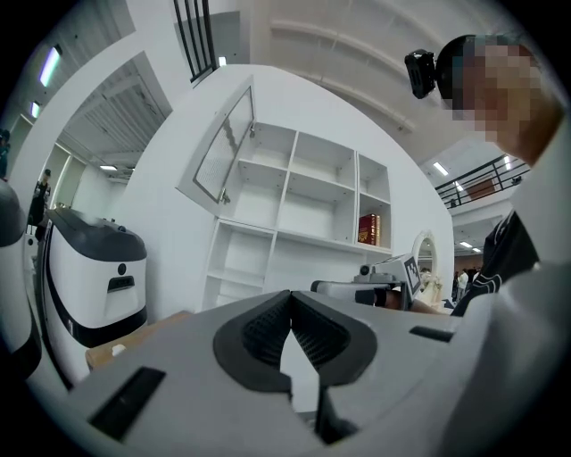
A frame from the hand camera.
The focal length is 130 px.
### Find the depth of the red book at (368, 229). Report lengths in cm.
Depth: 80.2 centimetres.

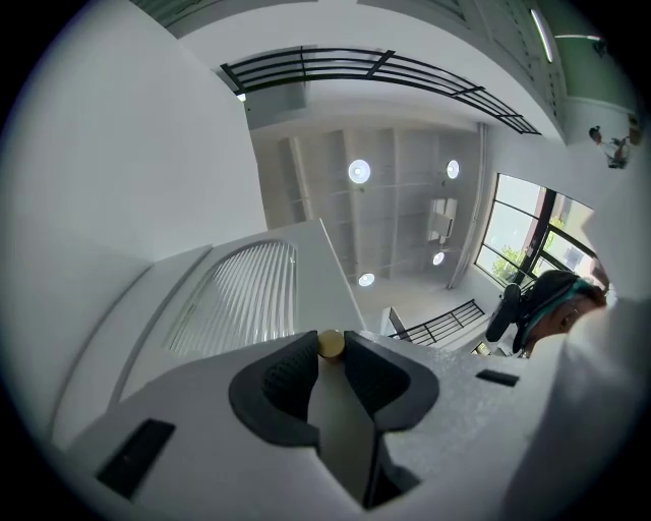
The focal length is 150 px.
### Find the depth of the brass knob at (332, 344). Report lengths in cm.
Depth: 10.1 centimetres.

